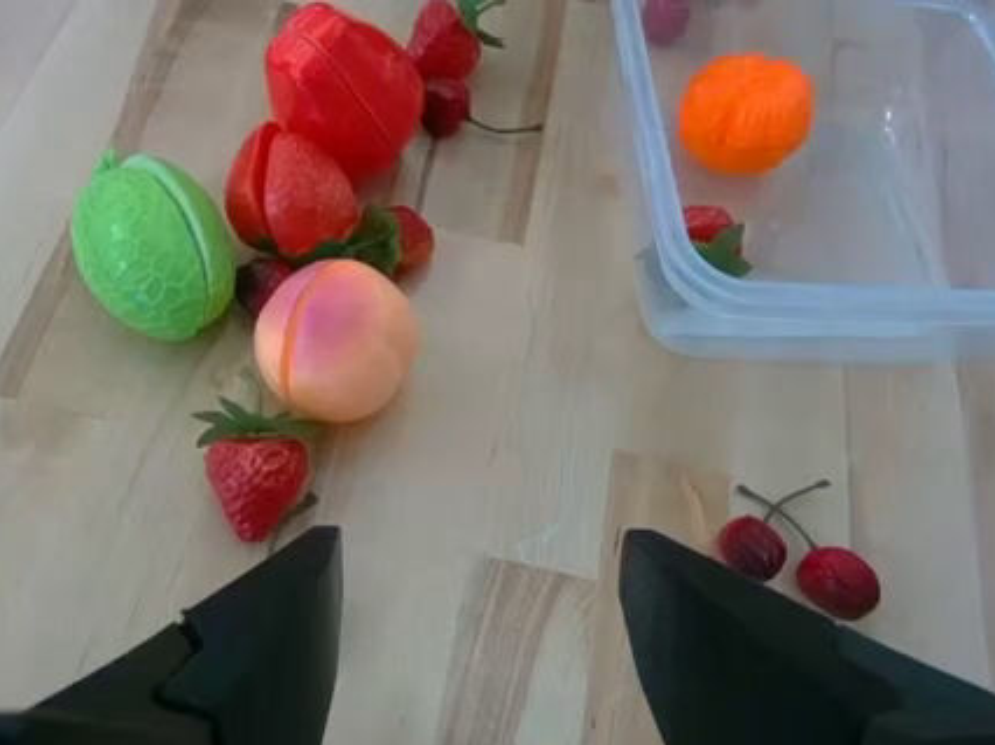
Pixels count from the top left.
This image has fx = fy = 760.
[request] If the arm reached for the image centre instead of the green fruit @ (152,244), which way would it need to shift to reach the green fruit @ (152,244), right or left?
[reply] left
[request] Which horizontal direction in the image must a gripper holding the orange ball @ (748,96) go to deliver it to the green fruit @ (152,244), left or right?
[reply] left
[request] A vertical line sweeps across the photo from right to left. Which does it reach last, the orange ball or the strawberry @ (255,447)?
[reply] the strawberry
